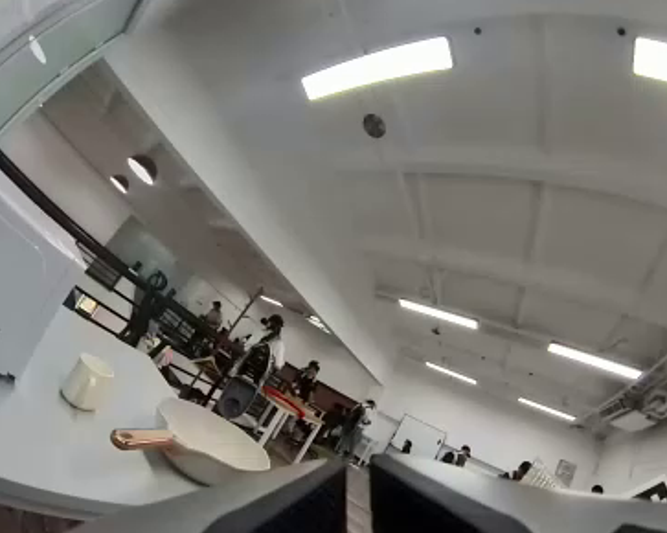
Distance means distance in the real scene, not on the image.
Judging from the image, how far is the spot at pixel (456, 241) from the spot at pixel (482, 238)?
371 mm
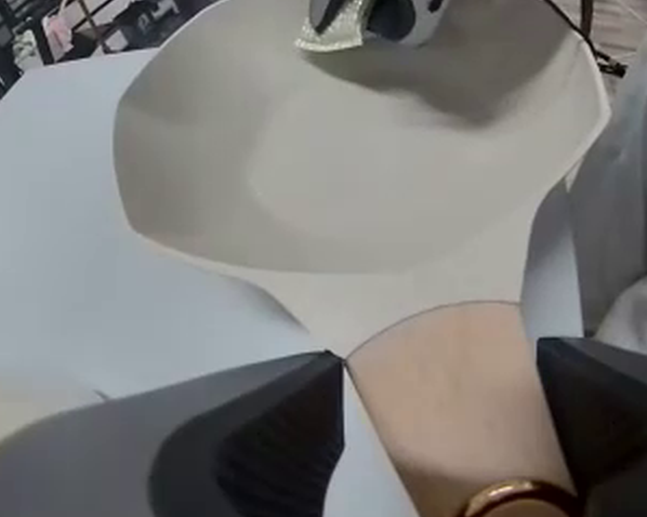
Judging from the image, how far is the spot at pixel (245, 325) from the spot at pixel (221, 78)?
205 mm
